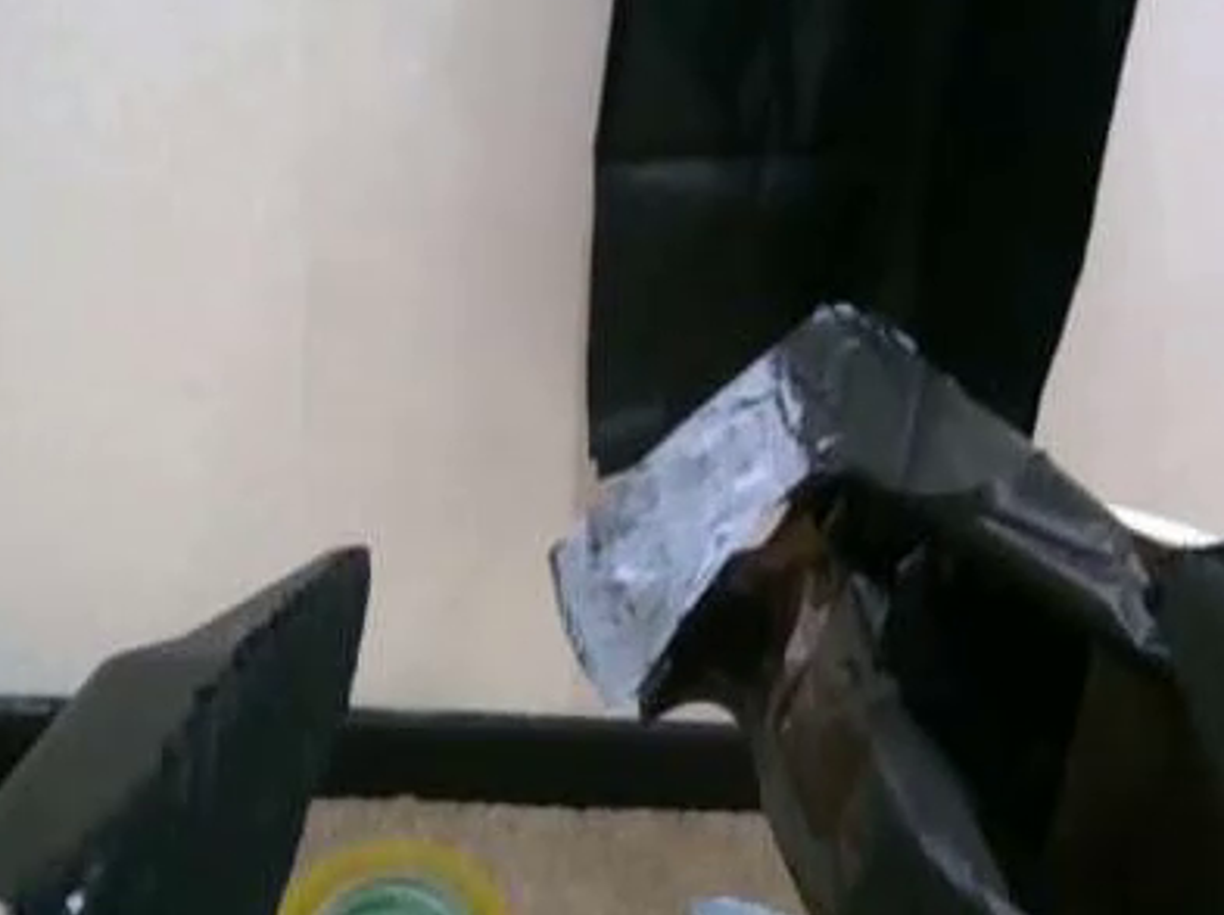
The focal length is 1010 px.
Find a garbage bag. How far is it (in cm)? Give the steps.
Pixel: (867, 32)
Endpoints: (596, 150), (1100, 150)
Apparent size = 1100 − 596 = 504 px
Real size ≈ 21.8 cm
Depth = focal length × real size ÷ apparent size = 1010 × 21.8 ÷ 504 = 43.7 cm
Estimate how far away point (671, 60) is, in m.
0.443
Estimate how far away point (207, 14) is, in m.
0.454
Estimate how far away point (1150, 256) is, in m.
0.589
